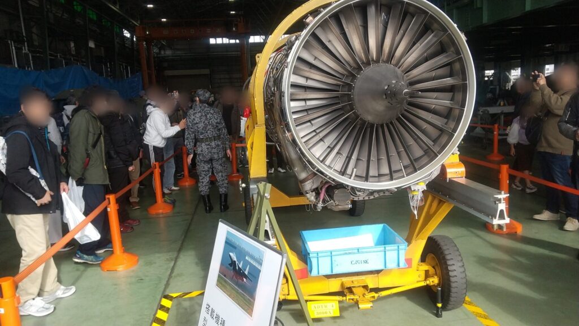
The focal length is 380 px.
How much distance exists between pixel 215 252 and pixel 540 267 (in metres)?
3.02

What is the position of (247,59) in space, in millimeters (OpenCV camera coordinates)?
(-1794, -4455, 16609)

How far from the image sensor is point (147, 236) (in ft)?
15.7

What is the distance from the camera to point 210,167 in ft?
17.9

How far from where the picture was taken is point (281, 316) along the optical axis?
2.90 m

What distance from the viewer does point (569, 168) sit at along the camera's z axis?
465 cm

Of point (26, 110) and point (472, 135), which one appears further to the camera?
point (472, 135)

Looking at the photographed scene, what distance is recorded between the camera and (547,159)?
4.44m

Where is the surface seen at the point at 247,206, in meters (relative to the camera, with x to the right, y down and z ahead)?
(-0.49, 0.51, 4.45)

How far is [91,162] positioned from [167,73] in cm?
2485

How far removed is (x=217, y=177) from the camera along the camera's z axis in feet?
17.9

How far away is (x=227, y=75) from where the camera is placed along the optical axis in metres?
30.0

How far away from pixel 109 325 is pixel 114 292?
54 cm

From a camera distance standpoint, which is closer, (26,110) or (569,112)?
(26,110)

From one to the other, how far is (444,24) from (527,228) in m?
3.19

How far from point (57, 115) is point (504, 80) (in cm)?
2133

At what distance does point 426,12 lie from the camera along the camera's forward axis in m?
2.19

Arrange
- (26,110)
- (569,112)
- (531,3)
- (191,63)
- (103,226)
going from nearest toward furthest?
1. (26,110)
2. (569,112)
3. (103,226)
4. (531,3)
5. (191,63)

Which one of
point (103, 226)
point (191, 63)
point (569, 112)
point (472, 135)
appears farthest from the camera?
point (191, 63)

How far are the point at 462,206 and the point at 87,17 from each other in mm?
17514

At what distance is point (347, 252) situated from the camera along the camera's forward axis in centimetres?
249

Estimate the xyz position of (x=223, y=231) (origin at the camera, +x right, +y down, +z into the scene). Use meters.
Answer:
(-0.36, 0.37, 2.11)
